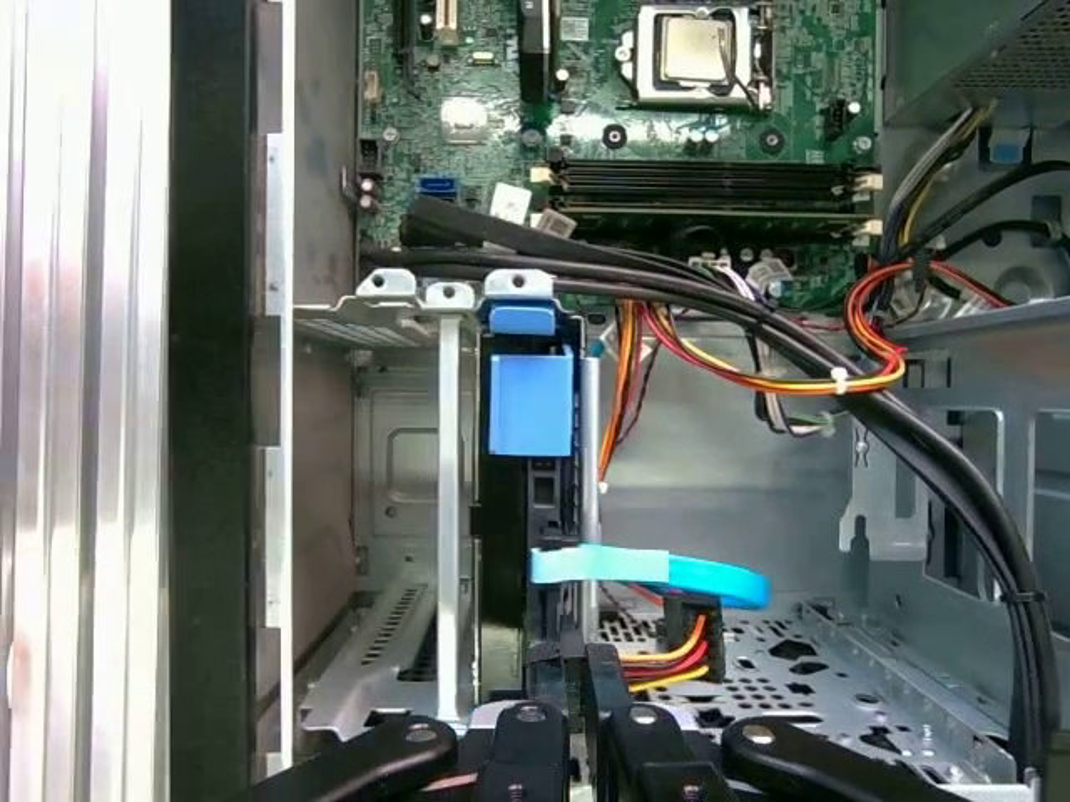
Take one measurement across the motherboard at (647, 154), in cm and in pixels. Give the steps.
Physical size ≈ 24.6 cm
Edge pixels: (358, 154), (875, 154)
Apparent size = 875 - 358 = 517 px
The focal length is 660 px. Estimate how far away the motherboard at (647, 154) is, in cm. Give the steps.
Depth = focal length × physical size / apparent size = 660 × 24.6 / 517 = 31.4 cm
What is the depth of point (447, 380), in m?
0.177
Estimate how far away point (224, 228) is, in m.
0.154
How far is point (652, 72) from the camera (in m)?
0.309
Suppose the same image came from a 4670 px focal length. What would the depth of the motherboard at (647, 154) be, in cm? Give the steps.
Depth = focal length × physical size / apparent size = 4670 × 24.6 / 517 = 222.2 cm
